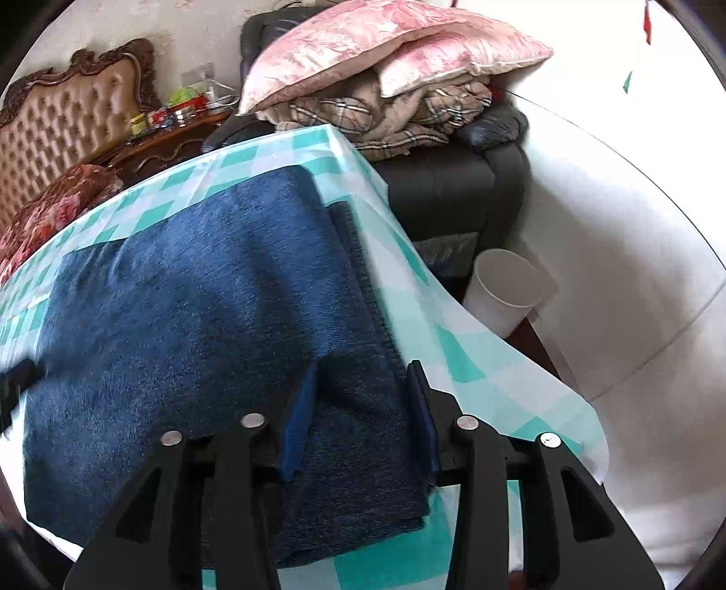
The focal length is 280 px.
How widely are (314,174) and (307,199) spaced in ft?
0.52

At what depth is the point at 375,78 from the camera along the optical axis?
55.1cm

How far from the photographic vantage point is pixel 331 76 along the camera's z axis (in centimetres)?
47.8

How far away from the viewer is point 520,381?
0.19 metres

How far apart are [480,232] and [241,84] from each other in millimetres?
1140

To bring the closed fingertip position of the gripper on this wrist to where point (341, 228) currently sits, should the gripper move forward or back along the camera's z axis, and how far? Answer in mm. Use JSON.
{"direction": "forward", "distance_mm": 39}

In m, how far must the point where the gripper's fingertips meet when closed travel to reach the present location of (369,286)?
0.05

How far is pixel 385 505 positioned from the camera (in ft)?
0.26

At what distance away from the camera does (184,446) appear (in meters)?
0.06

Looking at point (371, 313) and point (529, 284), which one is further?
point (529, 284)

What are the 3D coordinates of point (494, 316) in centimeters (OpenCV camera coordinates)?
(38.0, 4.3, 76.2)

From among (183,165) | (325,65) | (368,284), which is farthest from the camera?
(325,65)

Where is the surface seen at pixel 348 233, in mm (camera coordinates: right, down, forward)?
(-10, -42, 168)

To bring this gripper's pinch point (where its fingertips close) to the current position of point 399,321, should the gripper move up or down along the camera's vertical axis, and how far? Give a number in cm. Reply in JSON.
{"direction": "up", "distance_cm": 2.5}

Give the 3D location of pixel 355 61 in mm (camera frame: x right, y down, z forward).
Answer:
(-23, -538, 456)

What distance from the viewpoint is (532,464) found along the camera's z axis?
64 millimetres

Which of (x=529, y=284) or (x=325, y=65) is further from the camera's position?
(x=529, y=284)

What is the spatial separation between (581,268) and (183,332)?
856 mm

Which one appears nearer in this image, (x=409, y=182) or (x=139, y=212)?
(x=139, y=212)

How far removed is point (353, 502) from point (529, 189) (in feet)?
3.05

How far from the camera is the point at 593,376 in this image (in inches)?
23.76

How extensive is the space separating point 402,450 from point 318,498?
0.04 metres

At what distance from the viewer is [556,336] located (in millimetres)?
756

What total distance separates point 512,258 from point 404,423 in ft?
2.80

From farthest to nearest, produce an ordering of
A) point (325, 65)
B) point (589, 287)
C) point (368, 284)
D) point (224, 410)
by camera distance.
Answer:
point (589, 287) > point (325, 65) > point (368, 284) > point (224, 410)

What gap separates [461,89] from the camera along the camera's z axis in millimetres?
535

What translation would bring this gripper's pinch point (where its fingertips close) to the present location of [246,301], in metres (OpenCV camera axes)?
(-0.063, -0.037, 0.007)
